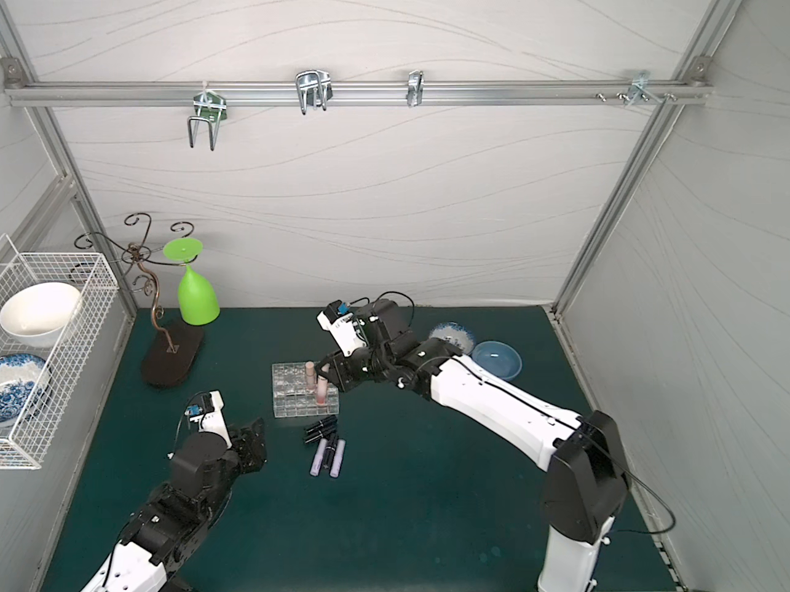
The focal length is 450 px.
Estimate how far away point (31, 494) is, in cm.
84.8
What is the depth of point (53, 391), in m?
0.636
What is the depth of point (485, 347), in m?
1.094
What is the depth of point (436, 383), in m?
0.598
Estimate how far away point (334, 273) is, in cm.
119.6
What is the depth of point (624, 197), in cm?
99.9
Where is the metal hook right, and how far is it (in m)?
(639, 85), 0.788 m
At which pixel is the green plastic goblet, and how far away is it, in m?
(198, 304), 0.936 m
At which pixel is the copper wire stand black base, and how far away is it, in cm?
(168, 359), 111.1 cm
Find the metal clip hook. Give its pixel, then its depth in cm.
(415, 91), 79.8 cm
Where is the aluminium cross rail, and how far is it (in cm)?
(686, 89), 80.9 cm
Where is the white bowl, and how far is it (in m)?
(37, 321), 0.747 m
